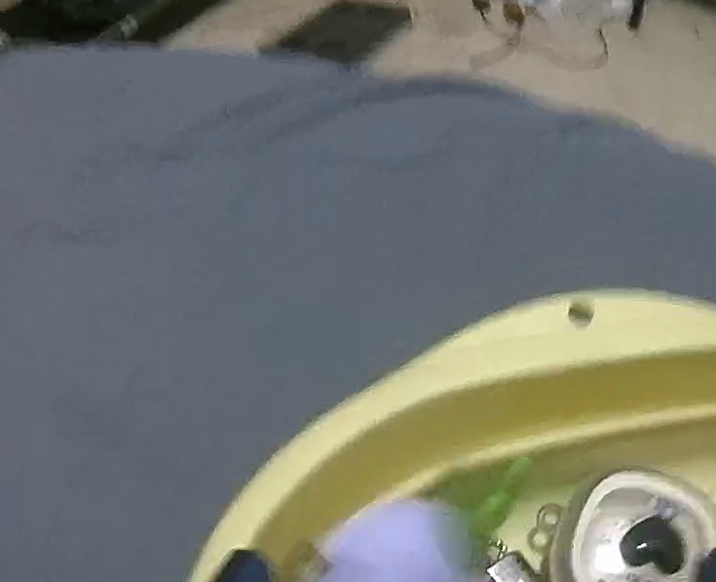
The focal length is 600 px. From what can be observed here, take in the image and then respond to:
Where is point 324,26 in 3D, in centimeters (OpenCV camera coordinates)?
(-9.7, -60.1, 126.6)

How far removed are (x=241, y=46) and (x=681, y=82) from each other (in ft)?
3.266

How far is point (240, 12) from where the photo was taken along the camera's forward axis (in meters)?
1.416

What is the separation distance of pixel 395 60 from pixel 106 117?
1.002 m

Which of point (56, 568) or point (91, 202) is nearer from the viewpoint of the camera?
point (56, 568)

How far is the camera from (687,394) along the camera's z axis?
0.501 feet

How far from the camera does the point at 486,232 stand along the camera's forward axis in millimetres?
240

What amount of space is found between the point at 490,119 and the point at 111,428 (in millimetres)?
224

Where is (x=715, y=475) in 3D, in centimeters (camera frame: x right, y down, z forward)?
(10.8, 5.4, 15.2)

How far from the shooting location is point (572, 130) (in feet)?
0.945

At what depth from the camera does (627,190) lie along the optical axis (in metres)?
0.261

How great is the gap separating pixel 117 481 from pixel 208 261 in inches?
3.70

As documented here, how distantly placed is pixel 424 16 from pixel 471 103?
47.21 inches

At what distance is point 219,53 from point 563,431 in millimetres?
299

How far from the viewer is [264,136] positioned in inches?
11.24

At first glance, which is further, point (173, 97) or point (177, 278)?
point (173, 97)

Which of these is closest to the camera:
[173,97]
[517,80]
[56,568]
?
[56,568]

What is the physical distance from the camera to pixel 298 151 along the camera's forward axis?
0.277 metres

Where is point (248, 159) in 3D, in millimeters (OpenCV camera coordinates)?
(-53, -63, 276)

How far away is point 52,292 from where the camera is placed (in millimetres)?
234

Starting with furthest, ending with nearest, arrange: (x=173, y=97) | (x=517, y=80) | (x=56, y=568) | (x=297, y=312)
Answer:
(x=517, y=80) → (x=173, y=97) → (x=297, y=312) → (x=56, y=568)

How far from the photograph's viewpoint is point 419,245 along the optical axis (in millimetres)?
237

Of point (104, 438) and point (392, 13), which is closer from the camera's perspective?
point (104, 438)
